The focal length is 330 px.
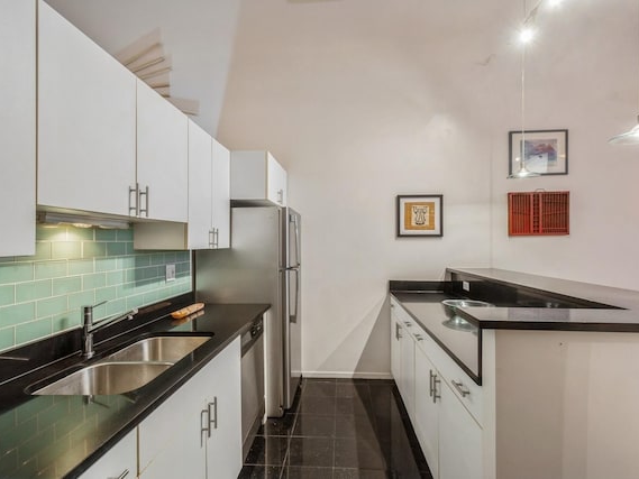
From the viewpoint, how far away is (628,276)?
10.2ft

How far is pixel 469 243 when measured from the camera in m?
3.27

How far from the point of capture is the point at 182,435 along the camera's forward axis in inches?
50.1

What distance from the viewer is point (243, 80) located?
332 centimetres

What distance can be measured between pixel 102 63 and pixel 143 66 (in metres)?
1.32

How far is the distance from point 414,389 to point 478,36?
3.14 metres

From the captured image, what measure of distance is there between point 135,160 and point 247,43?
7.62ft

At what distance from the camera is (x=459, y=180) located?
10.7ft

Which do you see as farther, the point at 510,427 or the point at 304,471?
the point at 304,471

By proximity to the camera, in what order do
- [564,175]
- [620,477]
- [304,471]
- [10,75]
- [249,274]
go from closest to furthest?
1. [10,75]
2. [620,477]
3. [304,471]
4. [249,274]
5. [564,175]

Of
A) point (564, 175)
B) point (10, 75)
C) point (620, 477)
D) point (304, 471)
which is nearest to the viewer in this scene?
point (10, 75)

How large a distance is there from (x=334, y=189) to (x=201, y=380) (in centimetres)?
230

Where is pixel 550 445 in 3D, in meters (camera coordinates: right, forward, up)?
(0.79, 1.13, -0.70)

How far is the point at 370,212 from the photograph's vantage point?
3325 millimetres

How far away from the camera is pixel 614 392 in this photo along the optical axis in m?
1.12

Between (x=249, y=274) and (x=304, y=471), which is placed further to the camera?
(x=249, y=274)

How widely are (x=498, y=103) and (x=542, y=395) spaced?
297 centimetres

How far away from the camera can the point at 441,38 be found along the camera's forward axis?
10.3 feet

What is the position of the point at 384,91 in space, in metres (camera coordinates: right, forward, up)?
(0.65, 3.29, 1.47)

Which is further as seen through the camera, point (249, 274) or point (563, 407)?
point (249, 274)

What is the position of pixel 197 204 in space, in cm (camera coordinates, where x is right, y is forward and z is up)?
(-76, 205, 22)

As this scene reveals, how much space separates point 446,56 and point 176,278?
318cm

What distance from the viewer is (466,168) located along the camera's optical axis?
3266 millimetres
